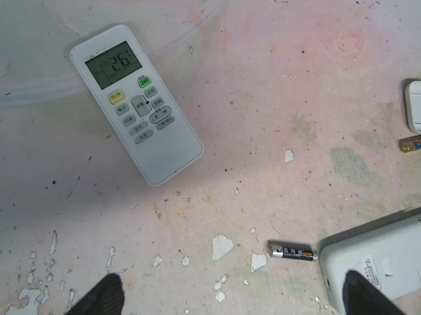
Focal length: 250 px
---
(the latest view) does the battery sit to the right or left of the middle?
Right
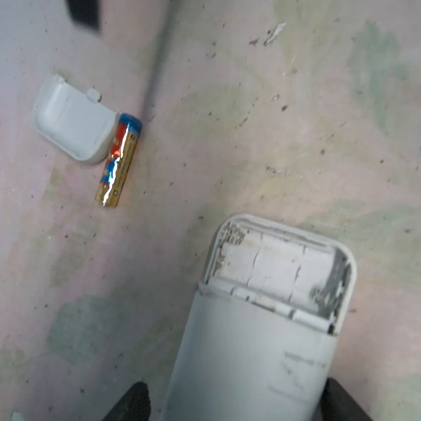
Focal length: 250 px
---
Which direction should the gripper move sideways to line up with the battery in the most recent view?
Left
